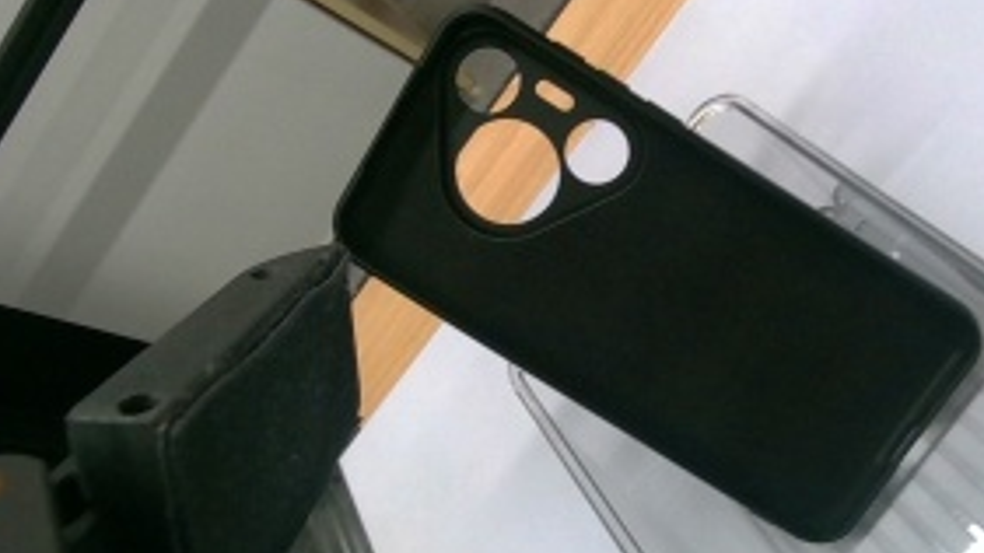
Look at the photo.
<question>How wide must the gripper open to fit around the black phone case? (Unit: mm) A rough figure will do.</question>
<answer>78</answer>
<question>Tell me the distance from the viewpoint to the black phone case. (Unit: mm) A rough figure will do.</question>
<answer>205</answer>
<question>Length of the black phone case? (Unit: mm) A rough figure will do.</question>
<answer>166</answer>
